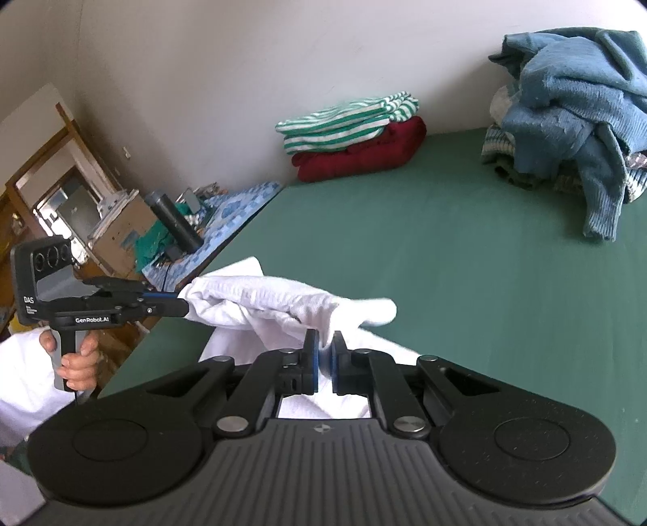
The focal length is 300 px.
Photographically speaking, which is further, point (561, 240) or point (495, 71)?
point (495, 71)

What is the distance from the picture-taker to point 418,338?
9.41 inches

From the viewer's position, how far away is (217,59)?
25.85 inches

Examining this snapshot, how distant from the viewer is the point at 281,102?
68.1 cm

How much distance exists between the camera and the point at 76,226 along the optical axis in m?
2.787

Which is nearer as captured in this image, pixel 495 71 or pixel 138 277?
pixel 495 71

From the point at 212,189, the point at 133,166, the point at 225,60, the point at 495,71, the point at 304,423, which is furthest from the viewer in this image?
the point at 133,166

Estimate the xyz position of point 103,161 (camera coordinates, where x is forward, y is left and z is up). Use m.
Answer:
(1.887, 1.863, 0.858)

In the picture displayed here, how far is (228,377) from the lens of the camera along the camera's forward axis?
0.262 feet

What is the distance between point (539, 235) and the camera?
0.792ft

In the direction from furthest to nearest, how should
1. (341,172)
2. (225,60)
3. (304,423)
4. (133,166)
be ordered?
(133,166) > (225,60) > (341,172) > (304,423)

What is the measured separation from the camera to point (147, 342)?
48.0cm

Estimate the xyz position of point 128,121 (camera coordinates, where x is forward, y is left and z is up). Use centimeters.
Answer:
(118.5, 103.8, 74.9)

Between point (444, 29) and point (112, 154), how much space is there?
87.32 inches

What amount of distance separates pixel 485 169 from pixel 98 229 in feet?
5.150

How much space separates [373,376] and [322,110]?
2.037 ft

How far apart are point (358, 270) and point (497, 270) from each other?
0.157 meters

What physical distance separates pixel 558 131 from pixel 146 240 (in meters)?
1.206

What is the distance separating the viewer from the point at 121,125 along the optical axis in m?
1.262

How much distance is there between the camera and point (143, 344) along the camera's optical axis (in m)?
0.482

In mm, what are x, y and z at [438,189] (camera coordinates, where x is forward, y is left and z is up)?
(385, -154, 103)

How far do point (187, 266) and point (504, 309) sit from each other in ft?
2.274

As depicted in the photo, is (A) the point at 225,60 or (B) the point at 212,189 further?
(B) the point at 212,189
